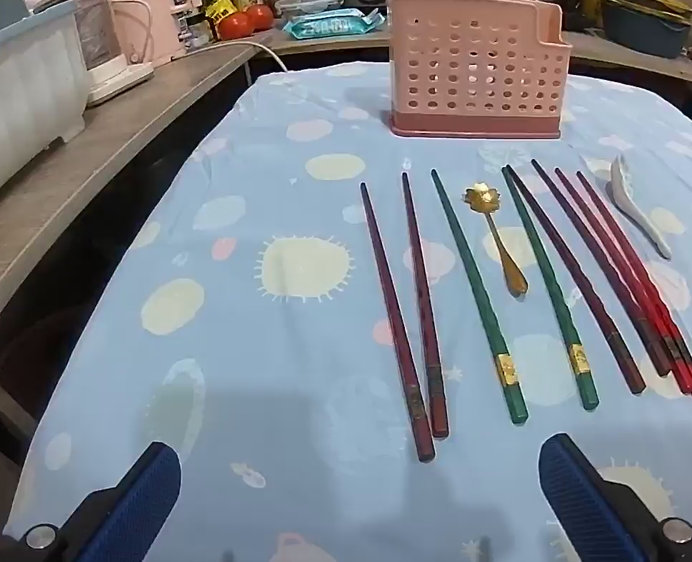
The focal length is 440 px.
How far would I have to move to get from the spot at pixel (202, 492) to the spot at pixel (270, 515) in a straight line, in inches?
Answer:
1.4 inches
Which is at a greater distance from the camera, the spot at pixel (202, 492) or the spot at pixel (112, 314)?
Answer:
the spot at pixel (112, 314)
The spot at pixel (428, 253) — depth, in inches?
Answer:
11.6 inches
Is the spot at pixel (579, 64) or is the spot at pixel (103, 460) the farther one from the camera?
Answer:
the spot at pixel (579, 64)
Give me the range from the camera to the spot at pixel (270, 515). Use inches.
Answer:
6.9 inches
